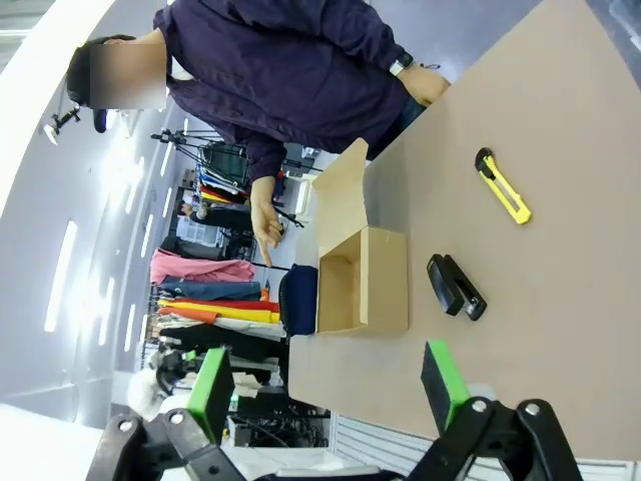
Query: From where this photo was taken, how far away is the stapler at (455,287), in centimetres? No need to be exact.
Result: 48 cm
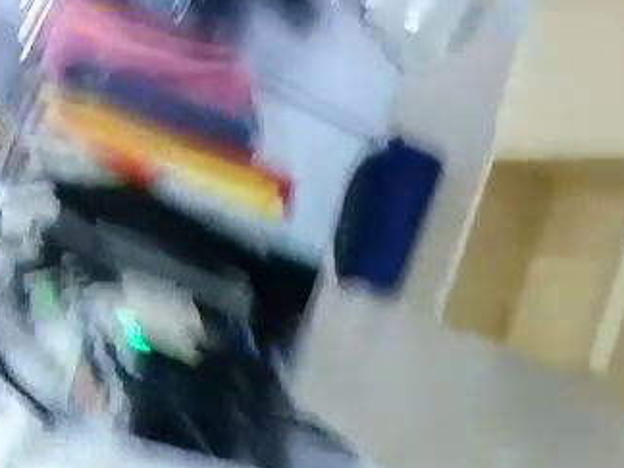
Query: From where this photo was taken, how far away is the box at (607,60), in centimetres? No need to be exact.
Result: 60 cm
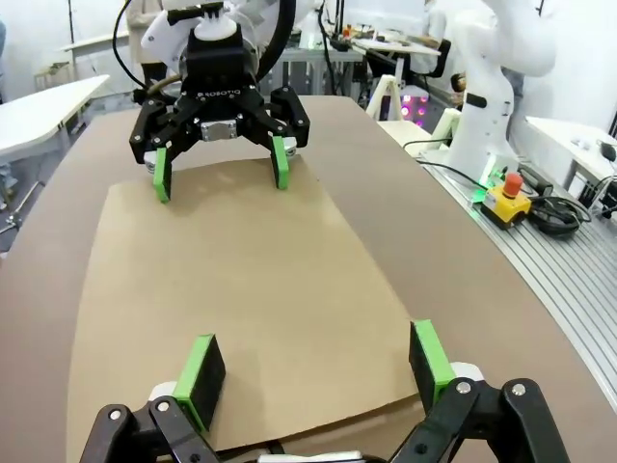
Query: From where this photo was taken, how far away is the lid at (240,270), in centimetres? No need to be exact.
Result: 20 cm
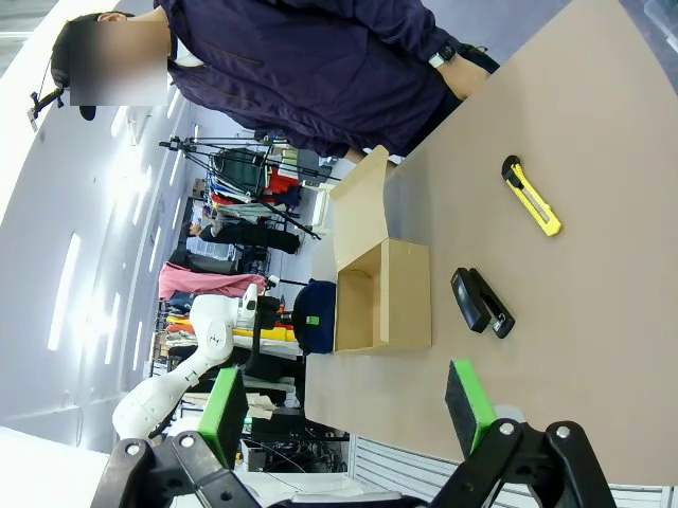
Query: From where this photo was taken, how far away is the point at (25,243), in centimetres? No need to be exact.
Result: 223 cm
